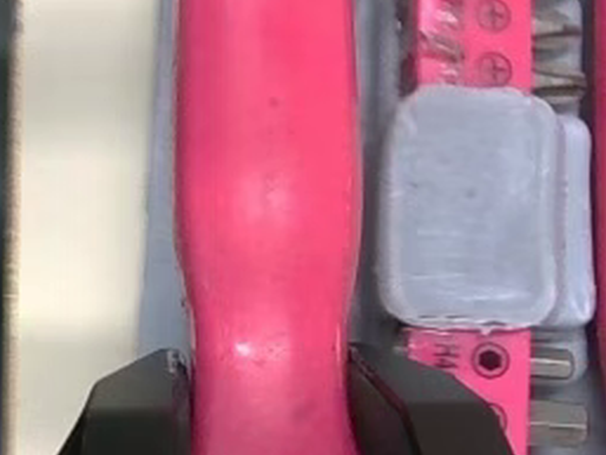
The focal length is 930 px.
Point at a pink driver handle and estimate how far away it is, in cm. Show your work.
Location: (267, 95)
Edge pixels: (175, 138), (356, 137)
Apparent span = sqrt((356 - 175)^2 + (138 - 137)^2) = 181 px
Actual span: about 1.9 cm
Depth = focal length * actual span / apparent span = 930 * 1.9 / 181 = 9.8 cm
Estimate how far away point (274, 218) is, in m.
0.093
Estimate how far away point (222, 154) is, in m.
0.095
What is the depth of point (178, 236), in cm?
9.9
